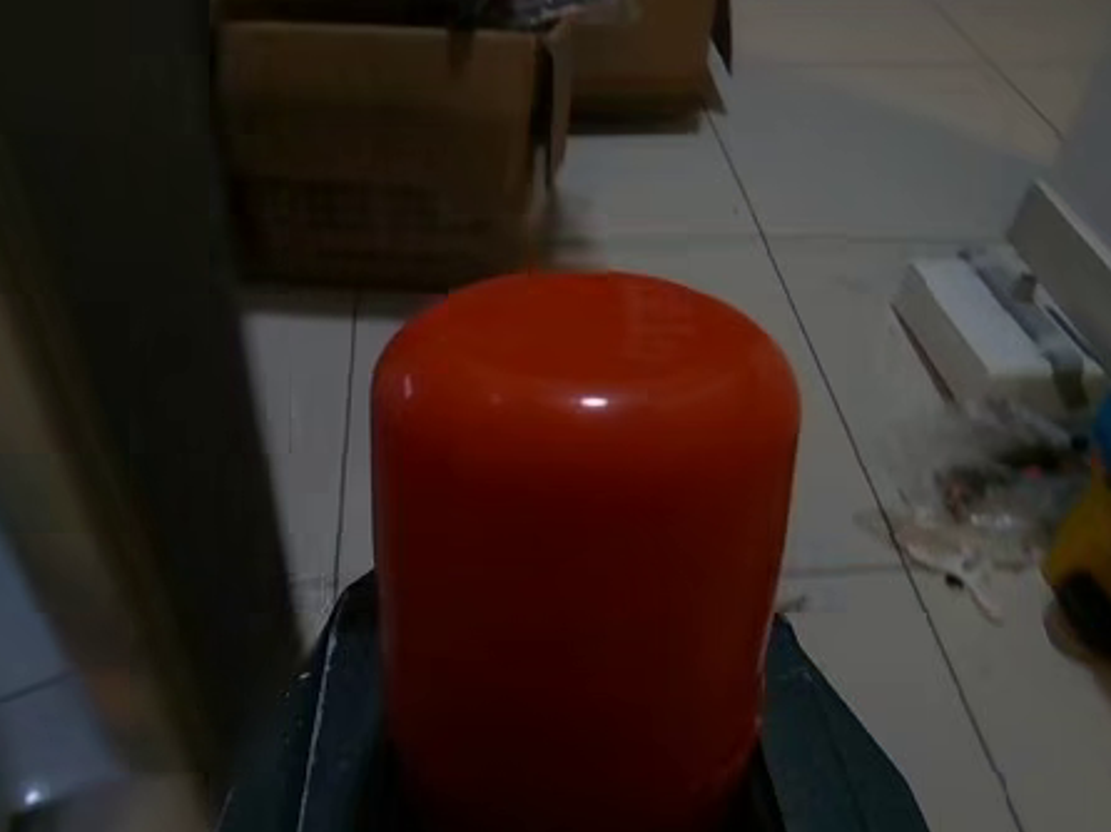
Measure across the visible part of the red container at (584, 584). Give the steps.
True size ≈ 2.5 cm
Edges: (379, 584), (775, 584)
Apparent size = 775 − 379 = 396 px
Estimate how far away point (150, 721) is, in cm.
43.0
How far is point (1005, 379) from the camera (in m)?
1.055
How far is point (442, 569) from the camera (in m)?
0.062
